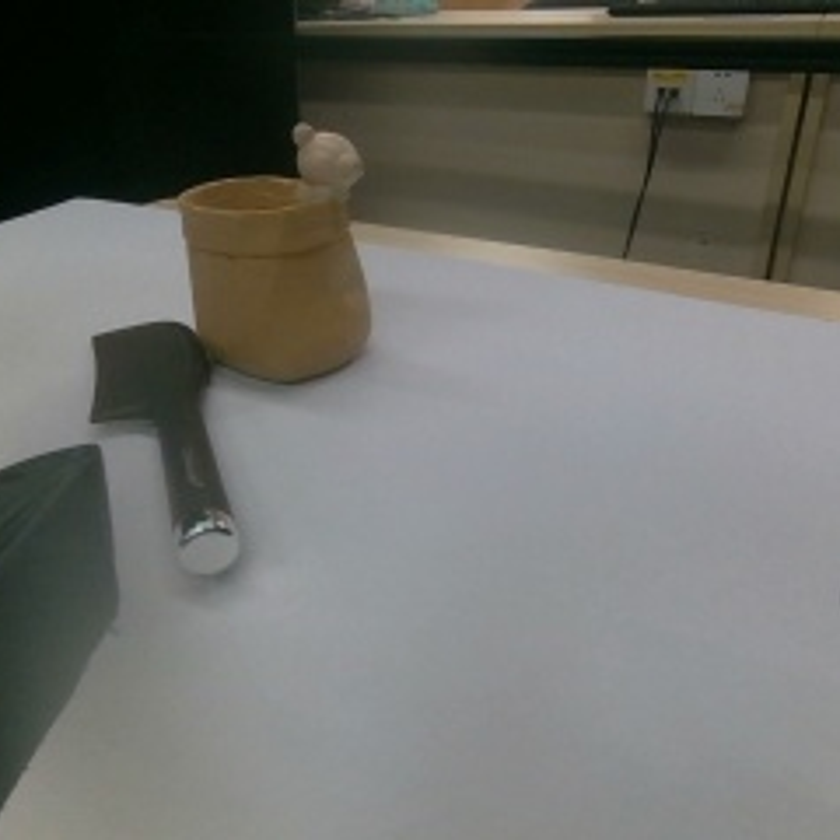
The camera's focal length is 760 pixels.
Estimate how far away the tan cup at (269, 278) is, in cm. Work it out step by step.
Real size ≈ 7.4 cm
Edges: (195, 289), (358, 266)
Size in pixels = √((358 - 195)² + (289 - 266)²) = 165 px
Depth = focal length × real size / size in pixels = 760 × 7.4 / 165 = 34.1 cm
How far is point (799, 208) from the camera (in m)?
1.35
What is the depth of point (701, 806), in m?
0.17
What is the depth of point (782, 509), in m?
0.25
